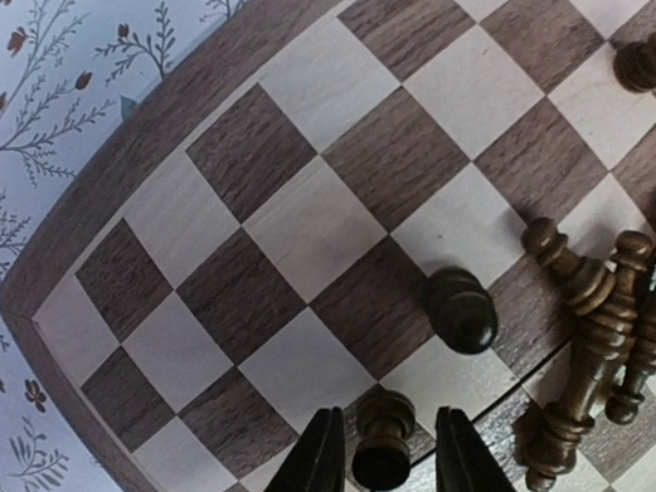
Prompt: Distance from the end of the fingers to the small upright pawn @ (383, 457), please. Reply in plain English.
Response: Estimated at 1.0 cm.

